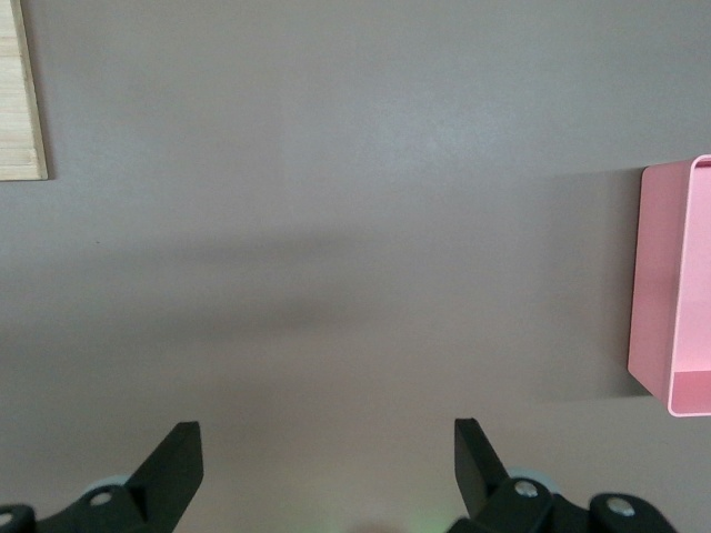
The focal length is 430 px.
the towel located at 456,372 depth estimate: can't see any towel
cutting board position in the image: 21,90
